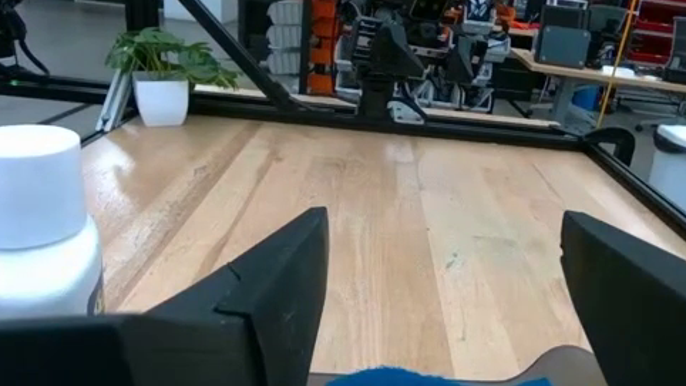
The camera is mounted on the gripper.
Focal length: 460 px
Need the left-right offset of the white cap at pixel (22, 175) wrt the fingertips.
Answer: 11.1 cm to the left.
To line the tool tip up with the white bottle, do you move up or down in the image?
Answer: Down.
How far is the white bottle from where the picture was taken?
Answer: 12.8 cm.
